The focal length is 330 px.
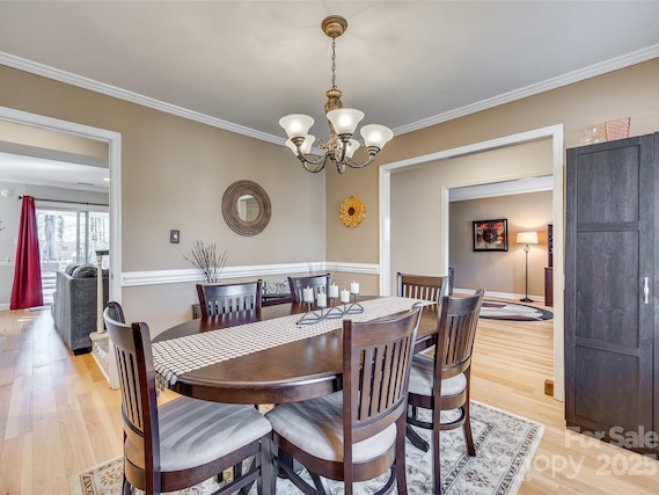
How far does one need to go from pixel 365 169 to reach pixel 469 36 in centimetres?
201

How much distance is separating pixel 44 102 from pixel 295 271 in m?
2.79

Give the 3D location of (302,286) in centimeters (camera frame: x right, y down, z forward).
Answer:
(-22, 32, 269)

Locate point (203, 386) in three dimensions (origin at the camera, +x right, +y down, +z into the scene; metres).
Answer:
(-0.42, 0.46, 1.08)

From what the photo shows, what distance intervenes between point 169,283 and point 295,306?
1.42 m

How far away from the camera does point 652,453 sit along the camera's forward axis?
1995mm

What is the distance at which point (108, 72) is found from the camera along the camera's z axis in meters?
2.38

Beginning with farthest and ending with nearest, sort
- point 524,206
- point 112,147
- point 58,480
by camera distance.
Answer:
1. point 524,206
2. point 112,147
3. point 58,480

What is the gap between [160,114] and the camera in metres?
2.94

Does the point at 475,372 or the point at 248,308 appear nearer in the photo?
the point at 248,308

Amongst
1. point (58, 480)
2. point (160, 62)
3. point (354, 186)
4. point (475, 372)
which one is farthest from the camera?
point (354, 186)

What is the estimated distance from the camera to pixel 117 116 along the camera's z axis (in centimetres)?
268

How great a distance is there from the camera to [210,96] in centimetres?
278

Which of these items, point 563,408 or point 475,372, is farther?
point 475,372

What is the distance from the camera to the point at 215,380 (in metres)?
1.09

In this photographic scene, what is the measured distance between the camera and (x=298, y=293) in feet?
8.51

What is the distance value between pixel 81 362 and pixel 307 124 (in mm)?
3368

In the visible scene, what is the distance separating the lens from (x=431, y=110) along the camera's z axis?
3186mm

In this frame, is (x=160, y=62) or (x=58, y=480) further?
(x=160, y=62)

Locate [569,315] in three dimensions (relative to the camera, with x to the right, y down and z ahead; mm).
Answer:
(1581, 453, 2275)

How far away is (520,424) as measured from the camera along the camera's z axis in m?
2.28

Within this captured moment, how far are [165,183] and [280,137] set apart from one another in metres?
1.44

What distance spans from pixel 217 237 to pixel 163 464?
252cm
